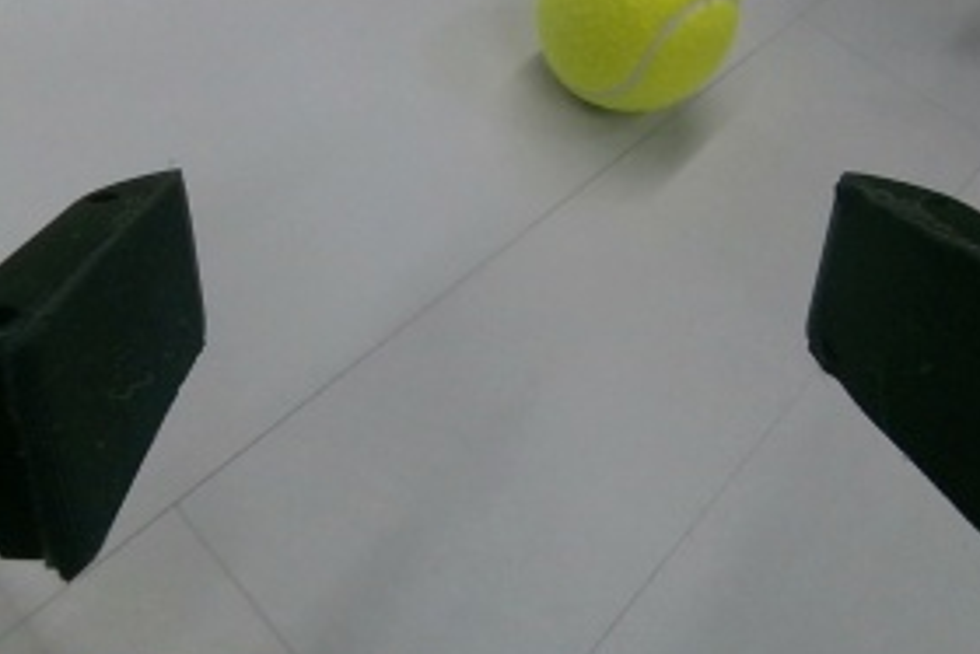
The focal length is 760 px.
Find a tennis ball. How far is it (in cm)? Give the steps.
Position in the image: (635, 5)
Edge pixels: (537, 6), (740, 6)
Apparent size = 740 - 537 = 203 px
True size: about 6.3 cm
Depth = focal length * true size / apparent size = 760 * 6.3 / 203 = 23.6 cm
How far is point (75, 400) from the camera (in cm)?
7.2
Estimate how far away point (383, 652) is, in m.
0.164
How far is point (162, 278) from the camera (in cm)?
9.0
